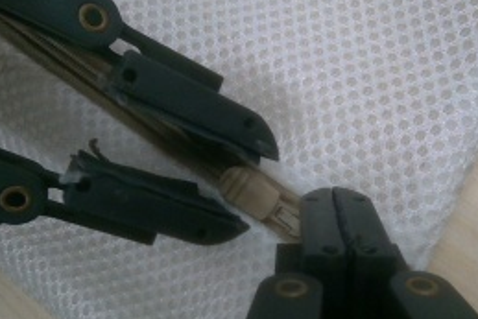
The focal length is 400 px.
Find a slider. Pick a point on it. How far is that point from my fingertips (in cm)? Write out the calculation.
Where the fingertips would meet: at (326, 218), depth ≈ 11.2 cm
Slider: at (261, 196), depth ≈ 10.2 cm
Forward = object depth - fingertip depth = 10.2 - 11.2 = -1.0 cm
Right of the fingertips ≈ -1.7 cm
Down from the fingertips ≈ -0.6 cm
Straight-line distance = √(forward² + right² + down²) = √((-1.0)² + (-1.7)² + (-0.6)²) = 2.1 cm
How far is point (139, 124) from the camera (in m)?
0.128
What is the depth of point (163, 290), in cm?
12.8
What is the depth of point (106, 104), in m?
0.130
